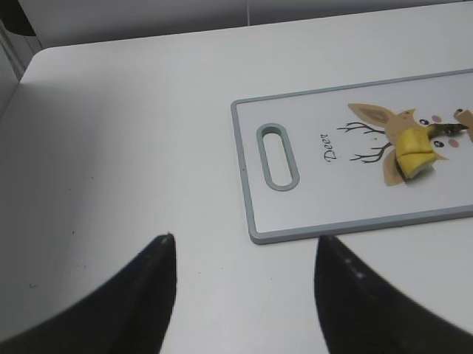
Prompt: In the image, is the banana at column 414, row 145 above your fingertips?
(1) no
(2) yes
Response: (2)

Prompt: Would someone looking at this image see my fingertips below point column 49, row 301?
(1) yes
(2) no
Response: (2)

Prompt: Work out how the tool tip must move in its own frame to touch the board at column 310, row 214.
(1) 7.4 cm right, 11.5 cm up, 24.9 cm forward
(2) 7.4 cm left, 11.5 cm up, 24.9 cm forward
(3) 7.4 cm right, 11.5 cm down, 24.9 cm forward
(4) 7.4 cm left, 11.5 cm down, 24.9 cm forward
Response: (3)

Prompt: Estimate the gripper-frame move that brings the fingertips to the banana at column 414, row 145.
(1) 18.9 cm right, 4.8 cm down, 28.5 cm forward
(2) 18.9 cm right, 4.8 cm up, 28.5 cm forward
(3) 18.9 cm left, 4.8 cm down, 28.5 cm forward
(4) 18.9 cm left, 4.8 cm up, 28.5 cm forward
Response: (1)

